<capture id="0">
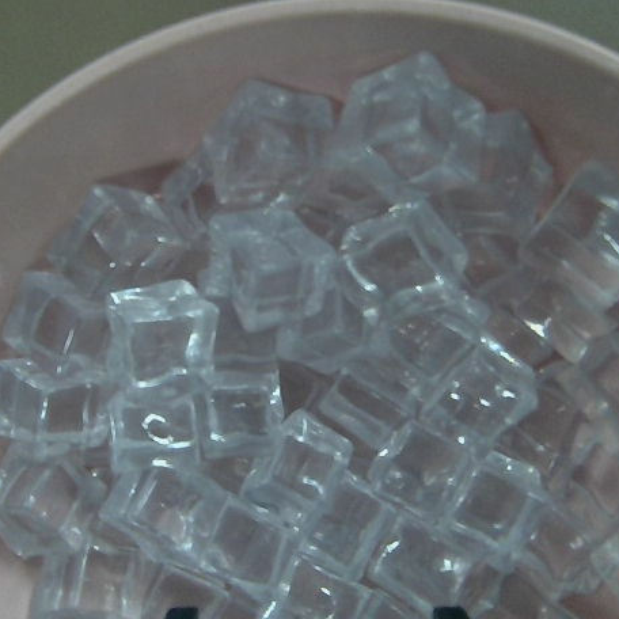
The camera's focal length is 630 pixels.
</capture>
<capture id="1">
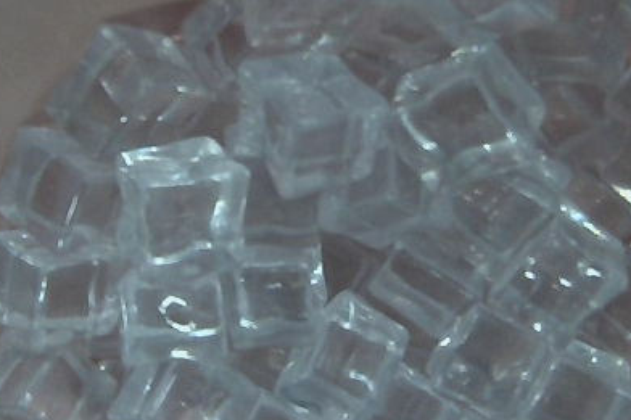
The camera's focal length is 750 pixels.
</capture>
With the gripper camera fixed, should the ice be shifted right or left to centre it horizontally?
Right

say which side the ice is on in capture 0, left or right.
Left

